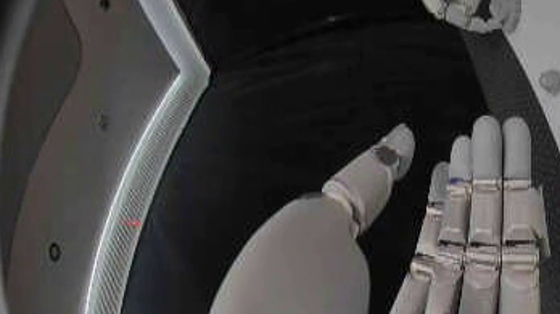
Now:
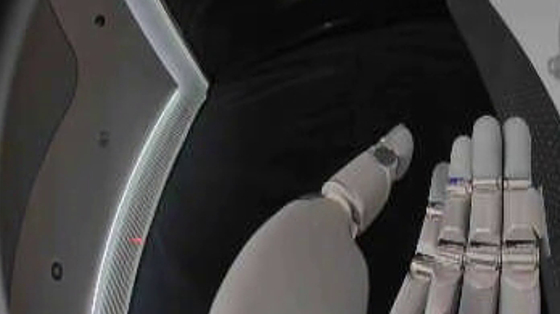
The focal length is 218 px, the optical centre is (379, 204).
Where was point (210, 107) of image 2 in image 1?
[211, 94]
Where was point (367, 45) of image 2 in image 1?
[370, 42]
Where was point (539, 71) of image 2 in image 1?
[532, 84]
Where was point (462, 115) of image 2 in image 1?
[462, 115]
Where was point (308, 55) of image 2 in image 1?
[311, 48]
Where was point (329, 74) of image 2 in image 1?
[331, 69]
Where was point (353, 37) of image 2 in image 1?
[356, 33]
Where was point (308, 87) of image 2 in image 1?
[310, 80]
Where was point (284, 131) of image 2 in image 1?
[285, 122]
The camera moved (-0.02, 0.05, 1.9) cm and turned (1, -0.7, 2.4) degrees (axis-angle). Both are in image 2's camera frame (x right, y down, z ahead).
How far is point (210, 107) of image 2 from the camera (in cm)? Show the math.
Same point in image 1: (211, 94)
Lens distortion: too large to triangulate
Depth by eye ~ 125.9 cm
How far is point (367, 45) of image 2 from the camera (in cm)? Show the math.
Same point in image 1: (370, 42)
Lens distortion: too large to triangulate
Depth by eye ~ 108.5 cm
